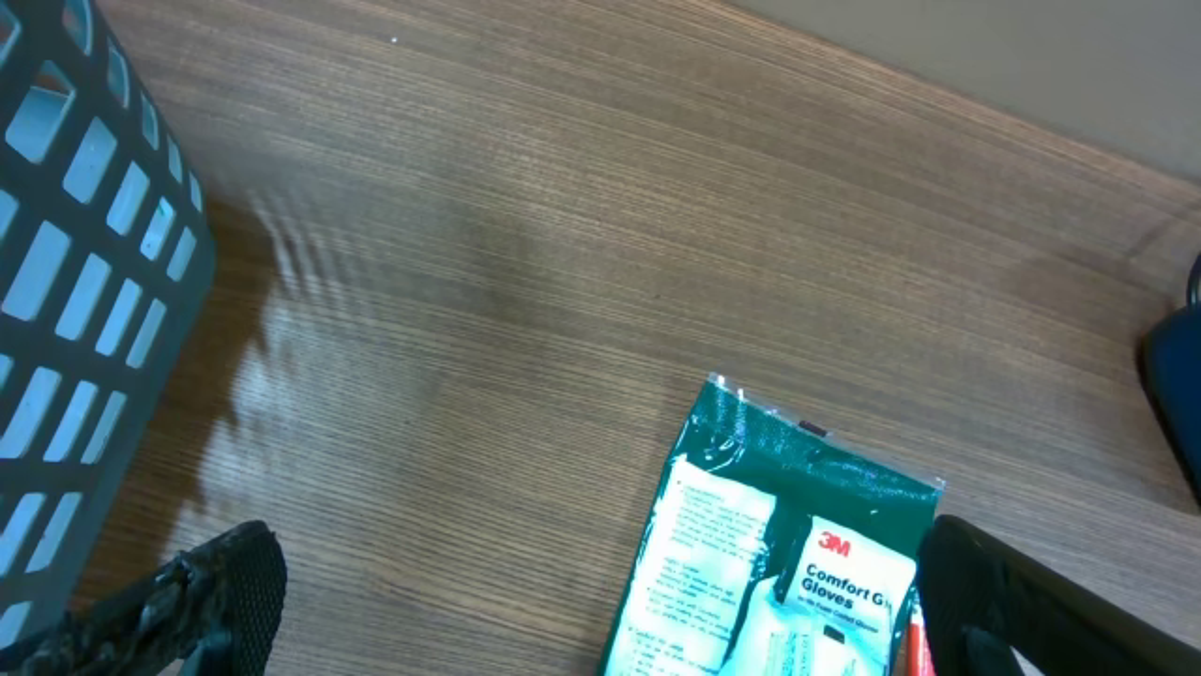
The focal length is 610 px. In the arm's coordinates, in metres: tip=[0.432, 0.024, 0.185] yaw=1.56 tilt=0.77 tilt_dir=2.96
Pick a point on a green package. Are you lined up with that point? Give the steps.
Green package: pixel (770, 588)
Where the gripper would land if it went straight down: (528, 535)
Gap right in the image ≈ 0.111 m
Gap up in the image ≈ -0.022 m
Image right, in the arm's axes = (cos(yaw), sin(yaw)) = (cos(1.56), sin(1.56)) = (0.011, 1.000)
Image up, in the arm's axes = (-sin(yaw), cos(yaw)) = (-1.000, 0.011)
Move = gap right × image right + gap up × image up = 0.111 × (0.011, 1.000) + (-0.022) × (-1.000, 0.011) = (0.023, 0.111) m
Goal = tip + move = (0.432, 0.024) + (0.023, 0.111) = (0.455, 0.135) m
Distance to move = √(0.023² + 0.111²) = 0.113 m
Lined up (within 0.02 m)? 0.113 ≥ 0.02, so no
